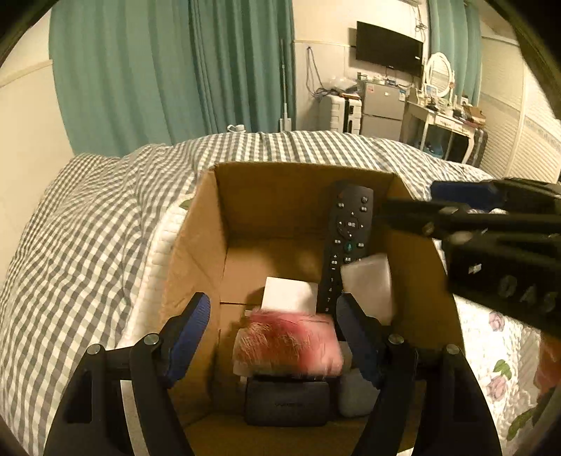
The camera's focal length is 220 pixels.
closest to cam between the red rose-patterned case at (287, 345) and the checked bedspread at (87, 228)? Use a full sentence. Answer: Of the two, the red rose-patterned case at (287, 345) and the checked bedspread at (87, 228), the one nearest the camera is the red rose-patterned case.
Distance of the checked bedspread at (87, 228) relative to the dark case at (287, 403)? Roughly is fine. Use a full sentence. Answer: As the crow flies, the dark case at (287, 403) to the checked bedspread at (87, 228) is 315 mm.
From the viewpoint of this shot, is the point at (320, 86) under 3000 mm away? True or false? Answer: True.
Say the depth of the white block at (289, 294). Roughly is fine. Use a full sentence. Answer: Looking through the camera, the white block at (289, 294) is about 195 mm away.
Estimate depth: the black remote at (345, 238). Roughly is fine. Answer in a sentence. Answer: The distance from the camera to the black remote at (345, 238) comes out to 186 mm.
